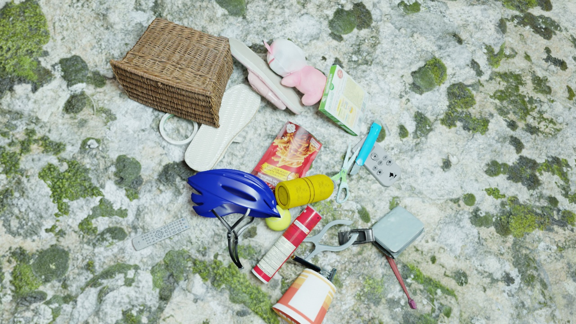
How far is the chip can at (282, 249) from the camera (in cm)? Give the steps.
Opposite edges: (315, 210), (258, 278)
Real size across the view ≈ 22.2 cm
Size in the image = √((315 - 258)² + (278 - 210)²) = 89 px
Focal length ≈ 410 px
Depth = focal length · real size / size in the image = 410 · 22.2 / 89 = 102.3 cm
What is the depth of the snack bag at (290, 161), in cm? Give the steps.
Opposite edges: (310, 132), (270, 188)
Real size across the view ≈ 18.3 cm
Size in the image = √((310 - 270)² + (188 - 132)²) = 69 px
Depth = focal length · real size / size in the image = 410 · 18.3 / 69 = 108.7 cm
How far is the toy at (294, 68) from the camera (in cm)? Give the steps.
Opposite edges: (264, 40), (318, 101)
Real size across the view ≈ 22.0 cm
Size in the image = √((318 - 264)² + (101 - 40)²) = 81 px
Depth = focal length · real size / size in the image = 410 · 22.0 / 81 = 111.4 cm
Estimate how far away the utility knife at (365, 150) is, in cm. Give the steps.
Opposite edges: (379, 120), (354, 174)
Real size across the view ≈ 16.5 cm
Size in the image = √((379 - 354)² + (174 - 120)²) = 60 px
Depth = focal length · real size / size in the image = 410 · 16.5 / 60 = 112.8 cm
